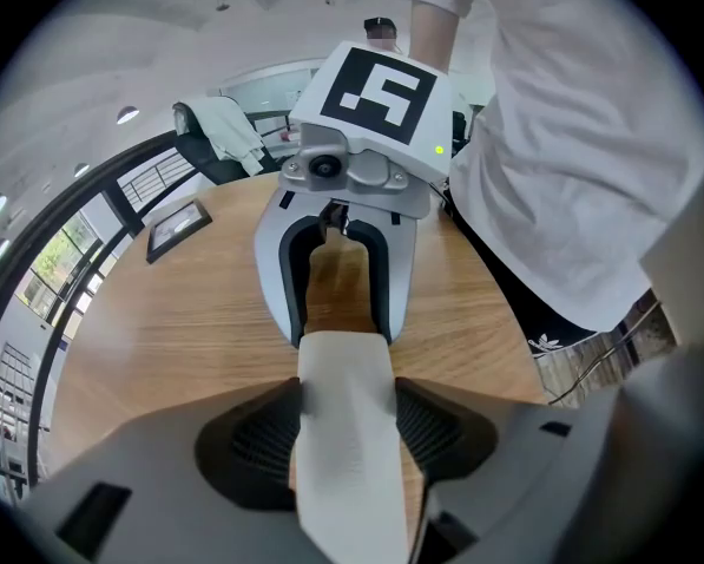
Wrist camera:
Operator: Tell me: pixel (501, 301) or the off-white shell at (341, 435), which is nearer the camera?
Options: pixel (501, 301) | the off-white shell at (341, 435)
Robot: the off-white shell at (341, 435)
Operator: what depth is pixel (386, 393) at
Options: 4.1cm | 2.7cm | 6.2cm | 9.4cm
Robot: 9.4cm
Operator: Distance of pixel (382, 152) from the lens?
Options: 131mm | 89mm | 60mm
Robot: 89mm
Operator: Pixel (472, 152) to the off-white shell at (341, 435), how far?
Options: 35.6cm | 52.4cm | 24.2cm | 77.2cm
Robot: 35.6cm
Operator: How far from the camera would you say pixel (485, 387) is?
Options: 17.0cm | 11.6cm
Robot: 11.6cm
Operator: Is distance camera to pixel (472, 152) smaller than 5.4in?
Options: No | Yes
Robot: No
